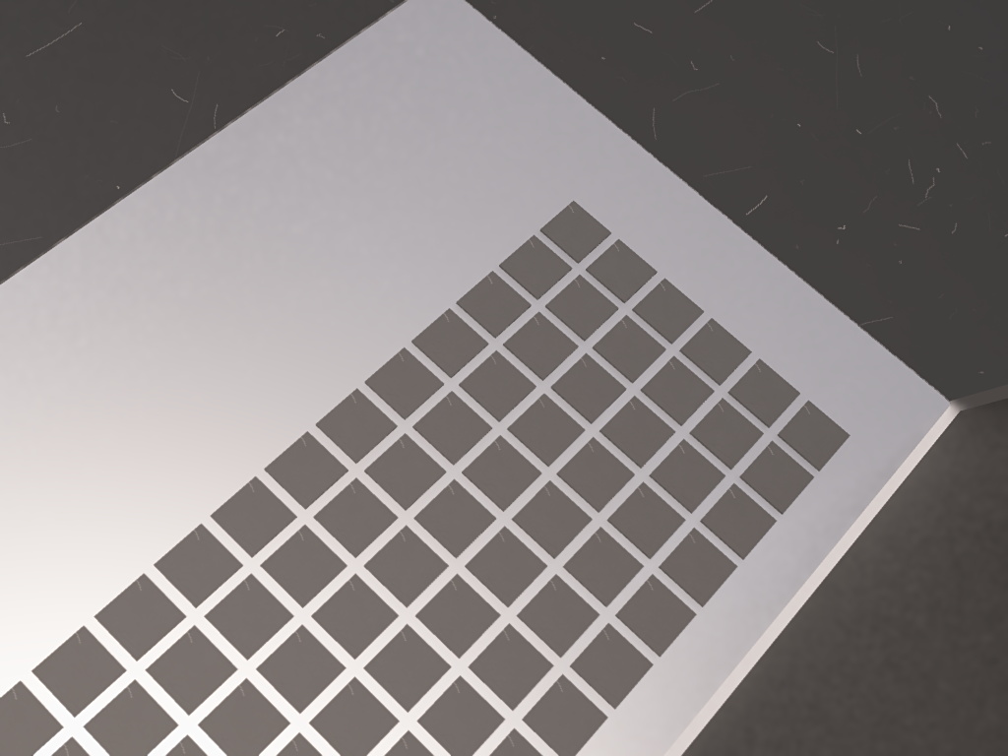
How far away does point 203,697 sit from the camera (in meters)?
0.300

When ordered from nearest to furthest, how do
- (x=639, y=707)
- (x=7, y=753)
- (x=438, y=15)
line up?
(x=7, y=753)
(x=639, y=707)
(x=438, y=15)

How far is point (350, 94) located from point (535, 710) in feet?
0.656

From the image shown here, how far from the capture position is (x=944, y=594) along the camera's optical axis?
277 mm

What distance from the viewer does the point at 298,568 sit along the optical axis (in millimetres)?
318

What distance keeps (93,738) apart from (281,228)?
152 mm

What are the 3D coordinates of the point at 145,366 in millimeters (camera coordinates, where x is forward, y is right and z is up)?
(337, -99, 3)

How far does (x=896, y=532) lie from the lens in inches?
12.73

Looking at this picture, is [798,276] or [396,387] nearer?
[396,387]

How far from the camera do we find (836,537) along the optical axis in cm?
34.7

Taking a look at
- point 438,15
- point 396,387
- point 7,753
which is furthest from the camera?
point 438,15

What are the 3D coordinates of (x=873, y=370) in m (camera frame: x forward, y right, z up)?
(0.374, 0.113, 0.002)

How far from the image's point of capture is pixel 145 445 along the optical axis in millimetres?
327

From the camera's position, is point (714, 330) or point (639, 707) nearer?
point (639, 707)

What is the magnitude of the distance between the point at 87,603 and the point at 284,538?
0.169 feet

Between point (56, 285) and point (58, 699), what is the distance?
11.6 cm

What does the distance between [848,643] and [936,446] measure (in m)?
0.087

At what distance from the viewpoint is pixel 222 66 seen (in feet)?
1.311

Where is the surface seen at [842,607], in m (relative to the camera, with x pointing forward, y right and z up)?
(0.309, 0.086, -0.058)

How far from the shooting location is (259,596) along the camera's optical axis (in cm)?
31.3

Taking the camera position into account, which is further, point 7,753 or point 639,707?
point 639,707

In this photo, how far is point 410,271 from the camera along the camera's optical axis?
363 millimetres

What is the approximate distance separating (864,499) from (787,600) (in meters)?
0.041
